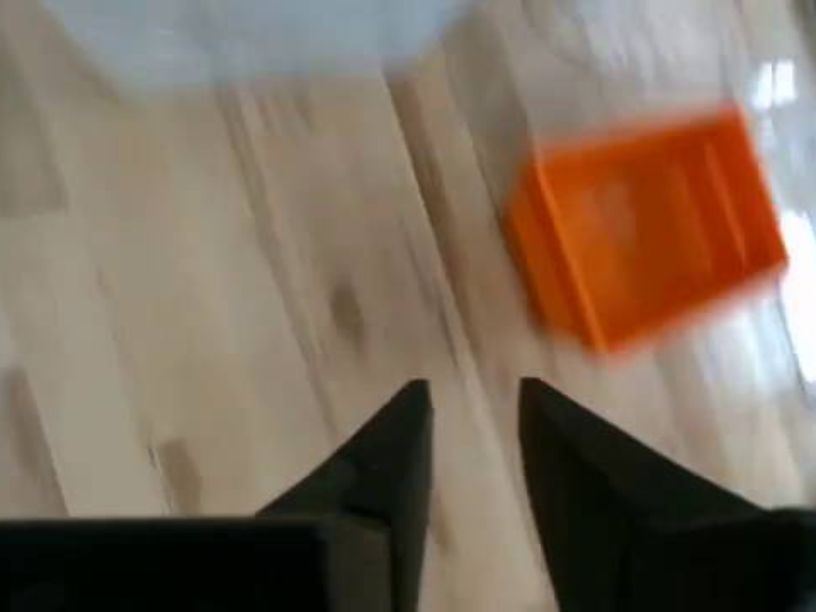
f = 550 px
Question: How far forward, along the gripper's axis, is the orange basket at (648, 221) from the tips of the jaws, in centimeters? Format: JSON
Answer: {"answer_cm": 27.1}

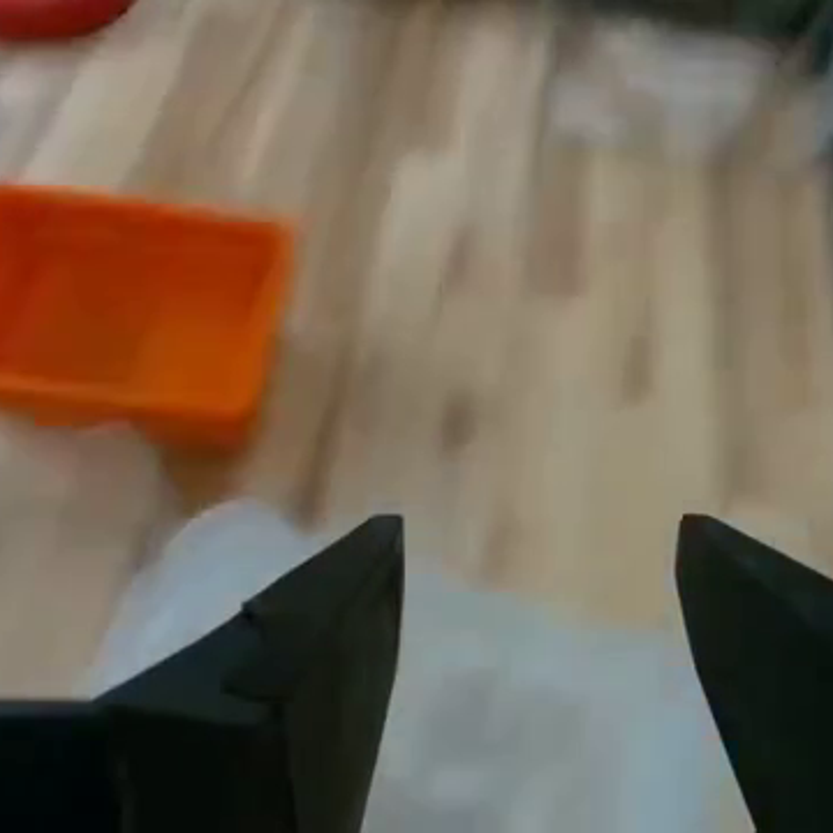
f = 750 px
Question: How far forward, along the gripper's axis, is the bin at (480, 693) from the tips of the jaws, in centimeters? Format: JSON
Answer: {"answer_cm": 21.0}

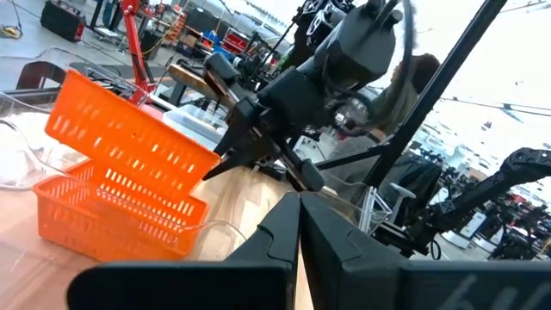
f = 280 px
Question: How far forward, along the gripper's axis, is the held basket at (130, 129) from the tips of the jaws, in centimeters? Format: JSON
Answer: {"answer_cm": 15.7}

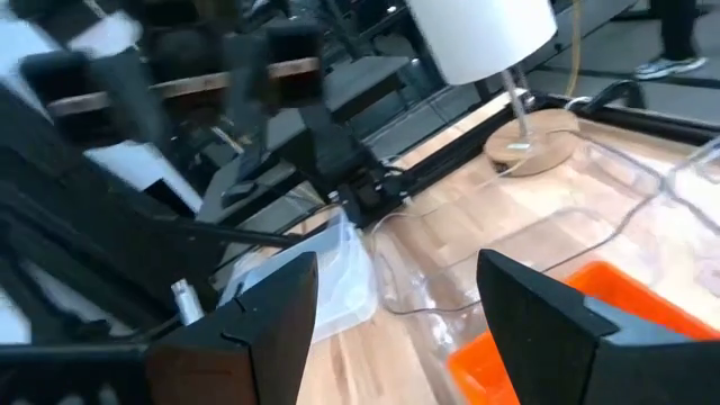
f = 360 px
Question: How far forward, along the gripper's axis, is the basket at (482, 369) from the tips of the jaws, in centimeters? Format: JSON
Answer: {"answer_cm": 13.8}

